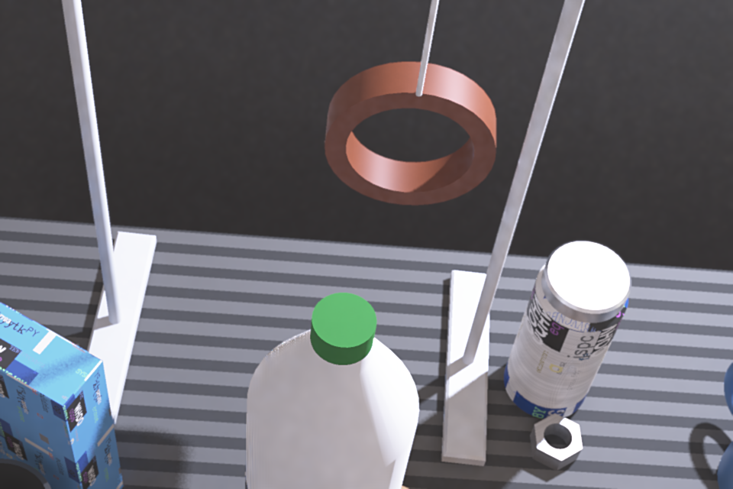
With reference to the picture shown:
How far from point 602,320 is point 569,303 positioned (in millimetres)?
26

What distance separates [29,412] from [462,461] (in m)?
0.31

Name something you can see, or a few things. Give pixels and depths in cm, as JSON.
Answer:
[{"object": "nut", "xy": [560, 430], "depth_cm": 89.3}, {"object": "bottle", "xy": [330, 406], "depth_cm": 59.2}]

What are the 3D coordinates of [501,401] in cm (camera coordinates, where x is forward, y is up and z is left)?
(91.3, -11.5, -9.9)

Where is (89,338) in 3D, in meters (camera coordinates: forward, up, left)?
(0.914, -0.069, 0.203)

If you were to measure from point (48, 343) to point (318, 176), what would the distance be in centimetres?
59.9

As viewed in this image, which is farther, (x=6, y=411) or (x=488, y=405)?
(x=488, y=405)

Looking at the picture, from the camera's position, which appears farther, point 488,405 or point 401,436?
point 488,405

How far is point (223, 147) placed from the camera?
125.4cm

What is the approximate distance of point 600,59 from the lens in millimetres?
1139

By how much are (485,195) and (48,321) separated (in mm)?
537

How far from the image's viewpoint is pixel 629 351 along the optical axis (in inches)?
37.35

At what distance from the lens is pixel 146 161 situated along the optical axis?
1.27 m

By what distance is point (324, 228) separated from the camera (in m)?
1.36

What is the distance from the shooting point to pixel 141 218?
53.22 inches

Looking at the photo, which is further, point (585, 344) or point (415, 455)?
point (415, 455)

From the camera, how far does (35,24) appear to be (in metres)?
1.12

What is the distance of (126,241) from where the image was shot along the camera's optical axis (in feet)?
3.13
